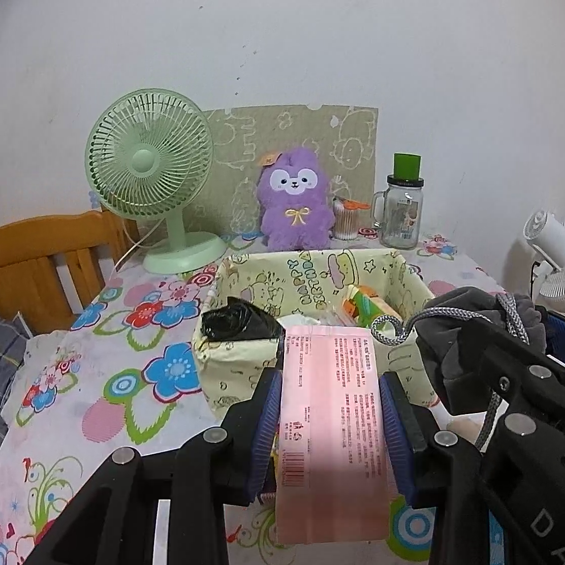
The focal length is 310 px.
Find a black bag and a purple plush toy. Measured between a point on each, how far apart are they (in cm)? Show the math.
Black bag: pixel (238, 320), depth ~ 20.9 cm
Purple plush toy: pixel (294, 206), depth ~ 55.4 cm
Difference in the image plane ~ 18.1 cm
Depth difference = 55.4 - 20.9 = 34.5 cm
Straight-line distance = sqrt(difference in the image plane**2 + depth difference**2) = sqrt(18.1**2 + 34.5**2) = 39.0 cm
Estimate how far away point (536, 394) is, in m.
0.060
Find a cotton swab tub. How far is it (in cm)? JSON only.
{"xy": [347, 219], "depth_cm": 62.4}
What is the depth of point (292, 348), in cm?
13.3
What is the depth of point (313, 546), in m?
0.165
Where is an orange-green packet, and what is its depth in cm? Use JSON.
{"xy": [365, 305], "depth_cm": 31.9}
